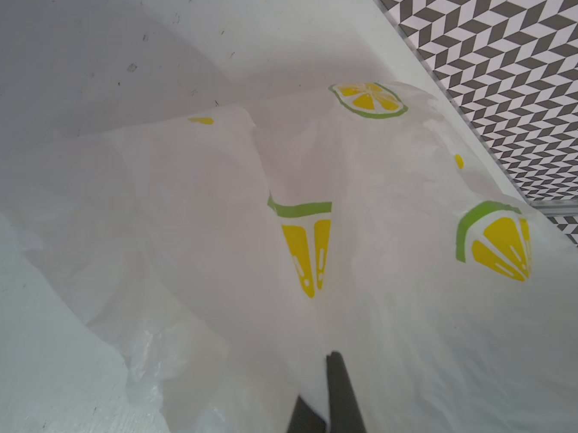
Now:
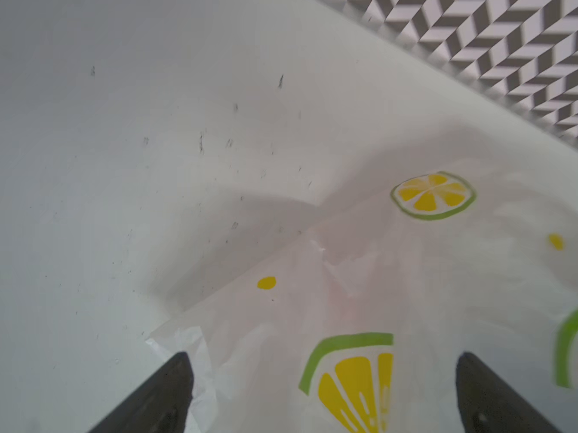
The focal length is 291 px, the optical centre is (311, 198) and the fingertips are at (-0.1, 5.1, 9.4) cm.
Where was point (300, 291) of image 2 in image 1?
[238, 144]
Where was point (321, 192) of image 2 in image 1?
[242, 68]
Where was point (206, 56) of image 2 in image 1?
out of view
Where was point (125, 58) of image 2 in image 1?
out of view
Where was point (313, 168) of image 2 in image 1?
[236, 37]
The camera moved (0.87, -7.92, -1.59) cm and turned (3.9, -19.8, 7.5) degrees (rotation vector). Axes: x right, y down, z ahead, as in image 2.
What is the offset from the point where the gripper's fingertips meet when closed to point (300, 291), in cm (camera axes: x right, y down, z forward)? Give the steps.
In image 1: (238, 144)
Lens distortion: small
Without the rotation = (238, 144) rotated by (-3.9, 19.8, -7.5) degrees = (335, 169)
Parallax in y = 169 - 291 = -122 px
Pixels from centre = 169 - 198 = -29 px
Depth = (focal length · move down - pixels from centre · move ahead) / parallax = (291 · (-7.92) - (-29) · (-1.59)) / (-122) = (-2304.72 - 46.11) / (-122) = -2350.83 / (-122) = 19.3 cm
Right of the camera ≈ -0.8 cm
Down from the camera ≈ 5.8 cm
From the fingertips = (right, down, depth) - fingertips = (-0.8, 5.8, 19.3) - (-0.1, 5.1, 9.4) = (-0.7, 0.7, 9.9) cm
If I closed now, would that point be between the fingertips? no
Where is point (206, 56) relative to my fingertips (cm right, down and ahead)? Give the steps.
In image 1: out of view, so can't triangulate
Depth by eye ≈ 26.6 cm
Right of the camera ≈ -9.7 cm
Down from the camera ≈ -12.2 cm
From the fingertips = (right, down, depth) - fingertips = (-9.7, -12.2, 26.6) - (-0.1, 5.1, 9.4) = (-9.6, -17.3, 17.2) cm
If I closed now, would that point be between the fingertips? no
